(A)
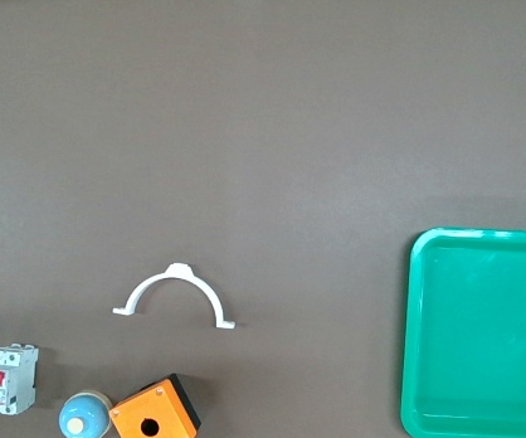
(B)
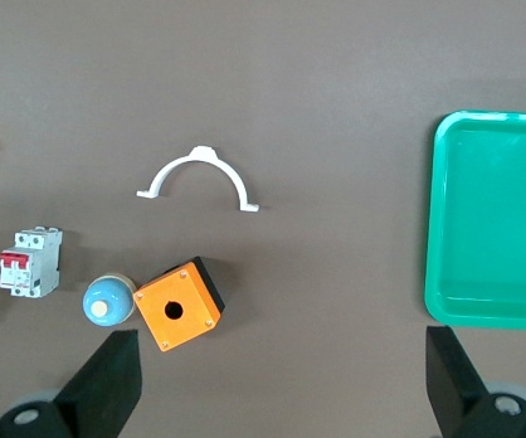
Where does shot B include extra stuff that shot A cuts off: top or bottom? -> Bottom.
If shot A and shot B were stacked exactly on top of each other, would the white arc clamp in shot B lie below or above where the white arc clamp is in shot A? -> Above.
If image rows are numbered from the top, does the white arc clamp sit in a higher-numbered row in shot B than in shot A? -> No.
